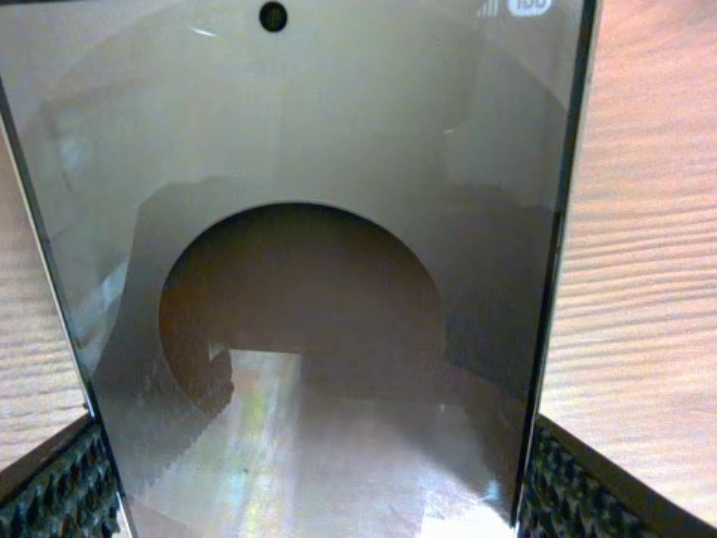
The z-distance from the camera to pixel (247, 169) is 7.1 cm.
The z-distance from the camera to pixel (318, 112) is 6.8 cm.
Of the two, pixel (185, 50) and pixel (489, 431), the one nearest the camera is pixel (185, 50).
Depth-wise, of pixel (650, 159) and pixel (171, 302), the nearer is pixel (171, 302).
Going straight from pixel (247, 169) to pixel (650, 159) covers 11.8 cm.
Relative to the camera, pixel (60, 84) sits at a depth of 6.4 cm.
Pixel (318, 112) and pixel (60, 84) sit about 3.6 cm from each other.
